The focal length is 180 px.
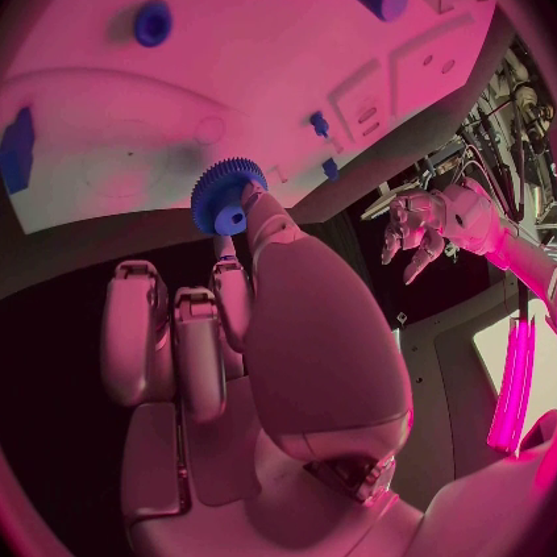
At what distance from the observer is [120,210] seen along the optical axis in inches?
4.86

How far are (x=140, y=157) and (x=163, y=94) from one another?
0.046 metres

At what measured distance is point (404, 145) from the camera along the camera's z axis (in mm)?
304

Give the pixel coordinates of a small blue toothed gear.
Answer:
(227,194)

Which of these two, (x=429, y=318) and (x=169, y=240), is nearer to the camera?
(x=169, y=240)

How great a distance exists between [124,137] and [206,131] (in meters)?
0.058

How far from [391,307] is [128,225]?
10.471ft

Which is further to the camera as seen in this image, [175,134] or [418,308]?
[418,308]

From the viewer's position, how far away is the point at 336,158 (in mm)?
244

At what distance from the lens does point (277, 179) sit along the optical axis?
9.04 inches

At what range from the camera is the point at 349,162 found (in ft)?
0.955

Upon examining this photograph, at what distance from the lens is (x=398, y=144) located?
284mm

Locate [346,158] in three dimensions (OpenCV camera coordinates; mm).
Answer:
(116, -159, 259)

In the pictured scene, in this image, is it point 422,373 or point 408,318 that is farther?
point 408,318

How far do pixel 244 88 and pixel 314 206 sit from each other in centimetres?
39.7

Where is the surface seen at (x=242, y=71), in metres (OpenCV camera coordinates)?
(-0.020, -0.100, 0.077)

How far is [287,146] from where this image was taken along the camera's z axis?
6.80 inches

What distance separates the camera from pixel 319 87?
0.365ft
